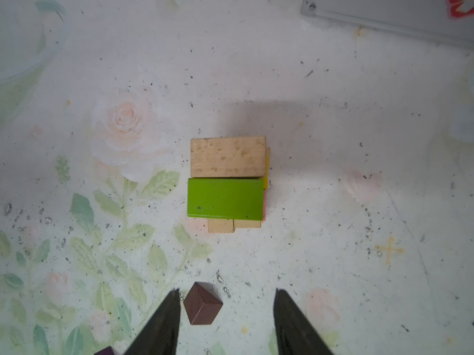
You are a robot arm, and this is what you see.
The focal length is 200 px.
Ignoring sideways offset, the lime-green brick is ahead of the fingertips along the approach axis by 73 mm.
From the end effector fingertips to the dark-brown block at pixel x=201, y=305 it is 139 mm.
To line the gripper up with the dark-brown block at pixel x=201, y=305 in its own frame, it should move 25 mm to the left and 113 mm down.
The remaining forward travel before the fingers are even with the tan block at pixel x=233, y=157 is 84 mm.
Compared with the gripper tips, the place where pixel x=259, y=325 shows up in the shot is lower.
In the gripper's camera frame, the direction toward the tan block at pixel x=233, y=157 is up.
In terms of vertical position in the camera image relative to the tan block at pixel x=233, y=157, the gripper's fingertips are further down.
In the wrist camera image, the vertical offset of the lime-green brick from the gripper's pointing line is 11 mm up.
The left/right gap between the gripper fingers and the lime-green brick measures 6 mm to the left.
